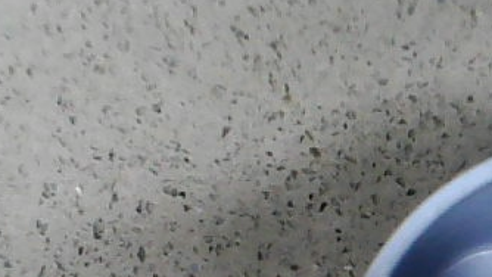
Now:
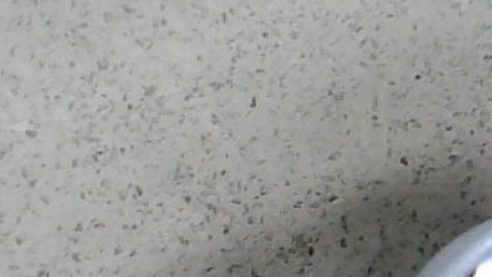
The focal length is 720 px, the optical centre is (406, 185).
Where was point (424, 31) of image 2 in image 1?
out of view
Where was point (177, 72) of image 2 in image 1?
out of view
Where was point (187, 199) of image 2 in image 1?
out of view
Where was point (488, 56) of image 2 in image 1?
out of view
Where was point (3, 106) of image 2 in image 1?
out of view
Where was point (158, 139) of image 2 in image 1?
out of view
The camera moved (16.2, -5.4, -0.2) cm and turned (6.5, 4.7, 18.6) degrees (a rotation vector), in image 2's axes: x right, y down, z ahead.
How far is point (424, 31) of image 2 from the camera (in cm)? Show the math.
Match in image 1: out of view, so can't triangulate
Depth by eye ≈ 24.6 cm
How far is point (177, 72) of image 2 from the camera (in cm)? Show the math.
Match in image 1: out of view, so can't triangulate
Depth by eye ≈ 24.0 cm
